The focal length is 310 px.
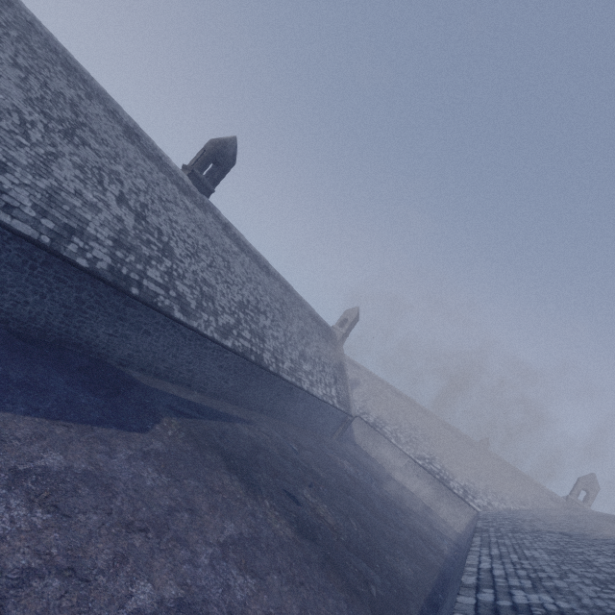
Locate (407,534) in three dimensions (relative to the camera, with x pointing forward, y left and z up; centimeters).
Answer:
(1867, -610, -1380)

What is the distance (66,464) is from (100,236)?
8.02 metres

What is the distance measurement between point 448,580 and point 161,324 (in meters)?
19.6

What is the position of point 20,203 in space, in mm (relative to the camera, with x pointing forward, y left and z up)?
(9266, 8643, 3142)

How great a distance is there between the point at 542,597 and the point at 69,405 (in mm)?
11955

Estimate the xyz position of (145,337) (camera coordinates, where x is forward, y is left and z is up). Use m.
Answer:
(13.16, 6.93, -1.30)

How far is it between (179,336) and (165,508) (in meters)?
8.06

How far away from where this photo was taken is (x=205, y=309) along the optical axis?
614 inches

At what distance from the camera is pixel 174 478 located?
8.72m

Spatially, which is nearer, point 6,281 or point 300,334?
point 6,281

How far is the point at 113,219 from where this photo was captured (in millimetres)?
12164

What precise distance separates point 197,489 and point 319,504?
280 inches

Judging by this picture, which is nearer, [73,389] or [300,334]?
[73,389]

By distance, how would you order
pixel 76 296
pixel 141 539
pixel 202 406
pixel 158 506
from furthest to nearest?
1. pixel 202 406
2. pixel 76 296
3. pixel 158 506
4. pixel 141 539

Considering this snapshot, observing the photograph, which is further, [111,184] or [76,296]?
[111,184]

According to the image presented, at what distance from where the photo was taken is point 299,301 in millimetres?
28312

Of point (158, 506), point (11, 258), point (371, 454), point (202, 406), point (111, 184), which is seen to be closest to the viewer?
point (158, 506)

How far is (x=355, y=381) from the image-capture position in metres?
46.0

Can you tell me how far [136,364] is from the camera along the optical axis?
13391mm

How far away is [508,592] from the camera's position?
6539 mm

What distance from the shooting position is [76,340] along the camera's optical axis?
11.4 metres

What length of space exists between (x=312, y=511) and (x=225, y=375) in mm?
8084

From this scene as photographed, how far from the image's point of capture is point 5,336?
9.35 m
